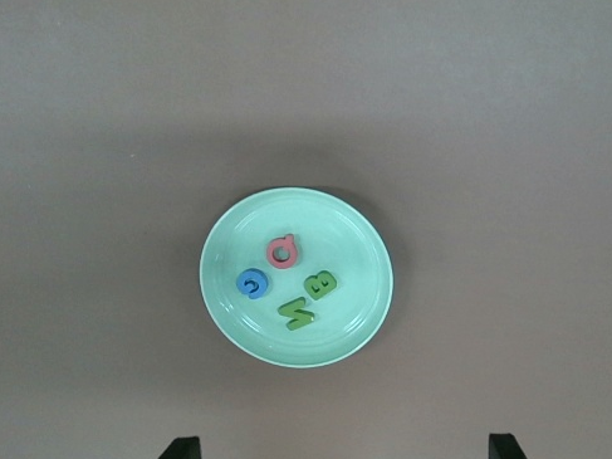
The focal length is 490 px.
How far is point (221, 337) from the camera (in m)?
0.55
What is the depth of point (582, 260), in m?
0.52
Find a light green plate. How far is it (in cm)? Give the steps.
Location: (337, 239)
Edge pixels: (200, 277), (392, 277)
Apparent size = 392 - 200 = 192 px
Real size ≈ 19.8 cm
Depth = focal length · real size / apparent size = 490 · 19.8 / 192 = 50.5 cm
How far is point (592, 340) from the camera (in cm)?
54.7
